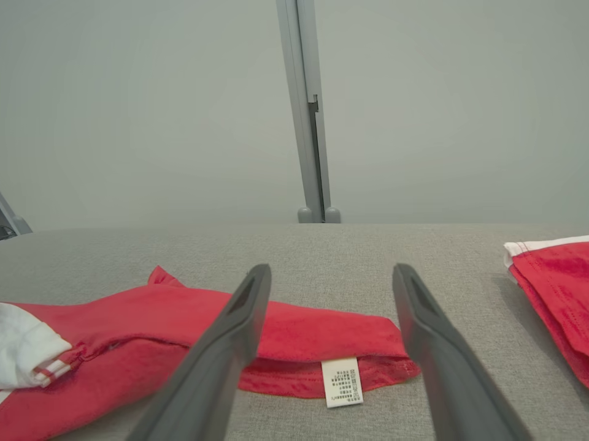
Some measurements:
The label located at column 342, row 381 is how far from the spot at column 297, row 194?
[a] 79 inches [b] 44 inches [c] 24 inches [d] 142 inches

[c] 24 inches

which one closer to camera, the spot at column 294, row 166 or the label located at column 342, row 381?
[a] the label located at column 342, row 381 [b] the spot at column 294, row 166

[a] the label located at column 342, row 381

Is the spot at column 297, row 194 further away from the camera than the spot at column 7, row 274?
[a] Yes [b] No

[a] Yes

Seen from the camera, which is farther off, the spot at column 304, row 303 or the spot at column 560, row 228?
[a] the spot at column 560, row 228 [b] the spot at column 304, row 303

[a] the spot at column 560, row 228

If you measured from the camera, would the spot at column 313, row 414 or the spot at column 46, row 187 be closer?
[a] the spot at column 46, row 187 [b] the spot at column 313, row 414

[b] the spot at column 313, row 414

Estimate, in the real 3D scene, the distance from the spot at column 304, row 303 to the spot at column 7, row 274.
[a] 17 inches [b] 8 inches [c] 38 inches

[a] 17 inches

